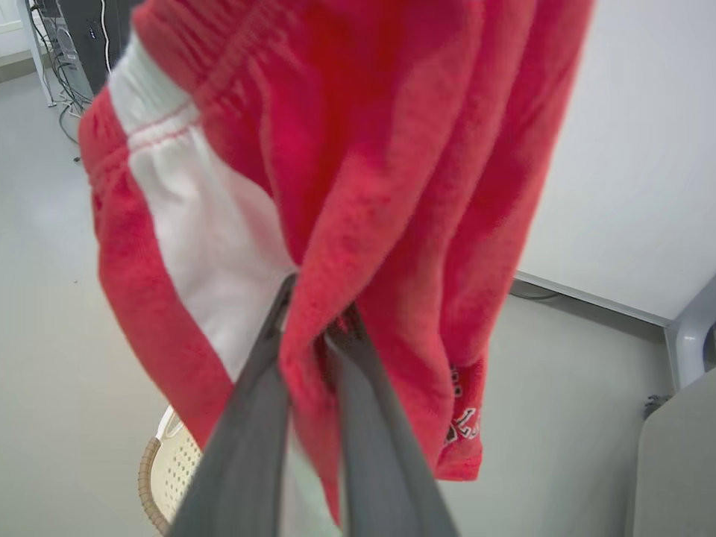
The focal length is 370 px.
Question: How far does the camera sit from the spot at (29, 450), in centimeters? No need to be exact.
Answer: It's about 50 cm away.

Question: distance from camera to the spot at (617, 465), in centimeters? No need to be exact.
Answer: Depth: 56 cm.

Question: Is the spot at (492, 519) set back farther from the camera than the spot at (66, 30)? (Y/N)
Answer: N.

Question: What's the camera's distance to the spot at (67, 429), in centimeters? No need to be exact.
Answer: 53 cm.

Question: how far apart the spot at (29, 450) and the spot at (617, 465)
Give it in centimeters. No need to be exact.
Answer: Roughly 90 cm.

